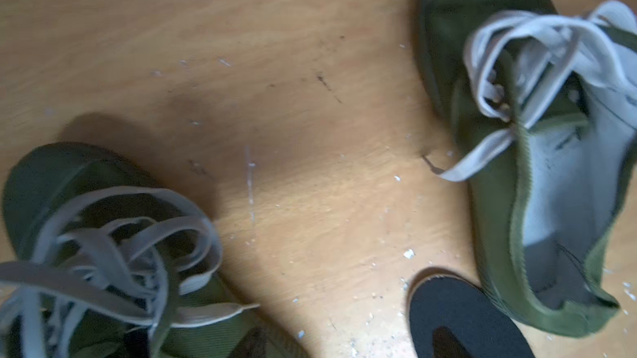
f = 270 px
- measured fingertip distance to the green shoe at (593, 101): 18.5 centimetres.
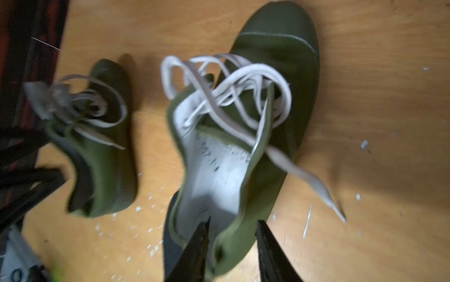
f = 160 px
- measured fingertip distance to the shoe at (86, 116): 24.9 centimetres.
